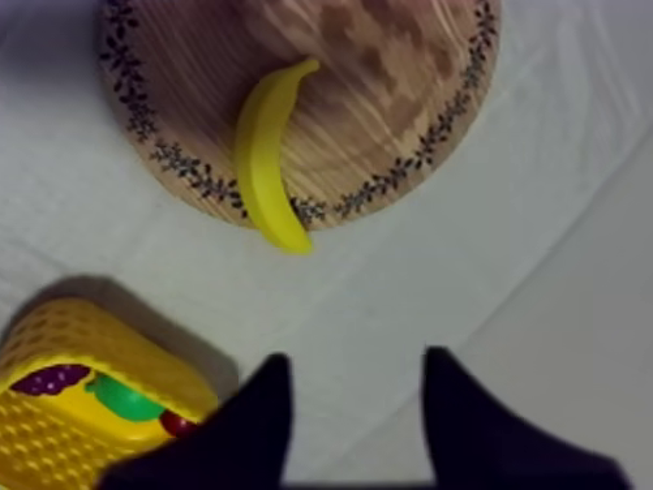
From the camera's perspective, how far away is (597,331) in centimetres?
47.0

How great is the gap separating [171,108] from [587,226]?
44.7 cm

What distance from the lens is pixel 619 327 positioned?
455mm

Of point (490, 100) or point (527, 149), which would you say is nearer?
point (490, 100)

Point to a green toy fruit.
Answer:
(123, 394)

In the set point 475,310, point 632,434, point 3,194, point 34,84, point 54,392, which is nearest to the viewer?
point 34,84

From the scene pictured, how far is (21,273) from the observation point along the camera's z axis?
0.347 metres

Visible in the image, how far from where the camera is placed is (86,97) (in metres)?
0.305

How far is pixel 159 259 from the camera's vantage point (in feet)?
1.262

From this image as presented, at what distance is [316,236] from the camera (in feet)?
1.382

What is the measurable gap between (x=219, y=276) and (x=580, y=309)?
0.370 m

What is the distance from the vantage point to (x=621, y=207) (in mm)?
497

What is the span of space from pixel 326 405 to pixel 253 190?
0.292 metres

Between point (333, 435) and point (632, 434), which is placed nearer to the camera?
point (632, 434)

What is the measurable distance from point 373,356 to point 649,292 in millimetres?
301

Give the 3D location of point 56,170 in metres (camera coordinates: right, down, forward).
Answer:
(-0.193, -0.053, 0.321)

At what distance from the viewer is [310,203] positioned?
15.41 inches

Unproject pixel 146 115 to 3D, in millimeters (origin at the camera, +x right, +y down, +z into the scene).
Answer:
(-121, -86, 316)
